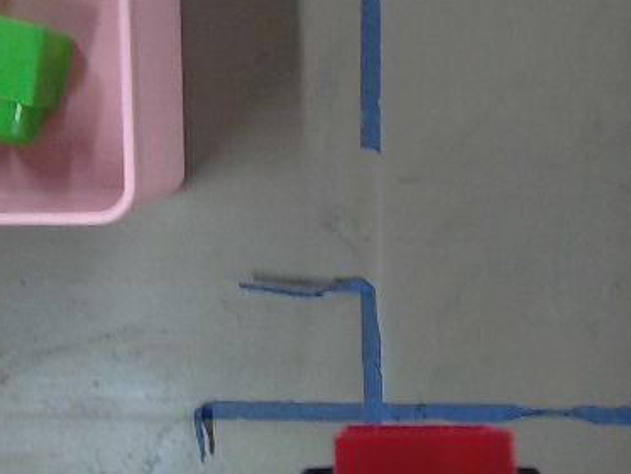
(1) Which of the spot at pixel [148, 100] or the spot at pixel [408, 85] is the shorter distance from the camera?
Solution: The spot at pixel [148, 100].
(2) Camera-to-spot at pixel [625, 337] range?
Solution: 0.39 metres.
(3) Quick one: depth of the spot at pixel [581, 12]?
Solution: 0.38 metres.
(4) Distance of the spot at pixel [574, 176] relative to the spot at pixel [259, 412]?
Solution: 0.20 metres.
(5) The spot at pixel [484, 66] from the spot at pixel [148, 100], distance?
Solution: 0.17 metres.
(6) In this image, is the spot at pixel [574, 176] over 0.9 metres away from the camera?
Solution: No.
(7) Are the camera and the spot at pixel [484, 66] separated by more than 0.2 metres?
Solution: Yes.
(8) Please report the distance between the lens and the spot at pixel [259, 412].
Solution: 0.42 metres.
